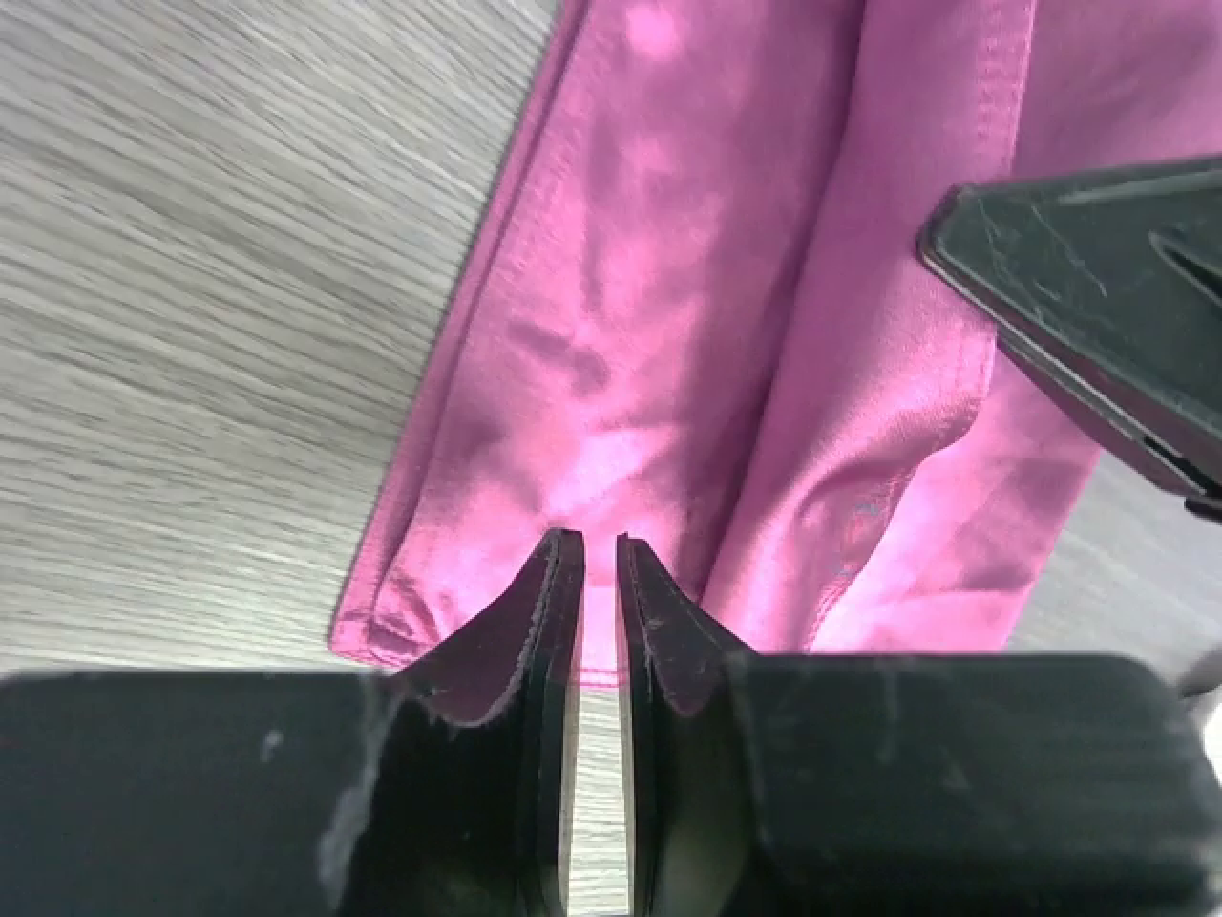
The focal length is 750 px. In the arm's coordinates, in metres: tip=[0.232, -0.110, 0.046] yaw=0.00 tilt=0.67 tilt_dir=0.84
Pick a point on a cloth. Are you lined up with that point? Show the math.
Cloth: pixel (701, 354)
Spot straight below the gripper: (525, 488)
Gap right in the image ≈ 0.048 m
Gap up in the image ≈ 0.027 m
Image right, in the arm's axes = (cos(yaw), sin(yaw)) = (cos(0.00), sin(0.00)) = (1.000, 0.000)
Image up, in the arm's axes = (-sin(yaw), cos(yaw)) = (0.000, 1.000)
Move = gap right × image right + gap up × image up = 0.048 × (1.000, 0.000) + 0.027 × (0.000, 1.000) = (0.048, 0.027) m
Target = tip + move = (0.232, -0.110) + (0.048, 0.027) = (0.280, -0.083) m
Length of the move = √(0.048² + 0.027²) = 0.055 m
Lined up (within 0.02 m)? 0.055 ≥ 0.02, so no
